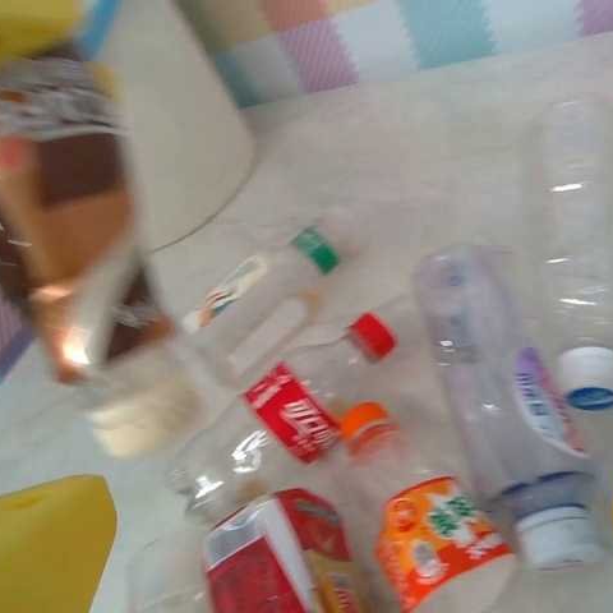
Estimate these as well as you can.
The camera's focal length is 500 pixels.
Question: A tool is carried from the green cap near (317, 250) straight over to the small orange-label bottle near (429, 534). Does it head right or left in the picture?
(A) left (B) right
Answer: B

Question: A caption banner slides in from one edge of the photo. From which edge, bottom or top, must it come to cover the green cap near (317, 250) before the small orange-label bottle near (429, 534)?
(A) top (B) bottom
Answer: A

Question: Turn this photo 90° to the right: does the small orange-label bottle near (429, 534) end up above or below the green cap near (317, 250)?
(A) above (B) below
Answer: B

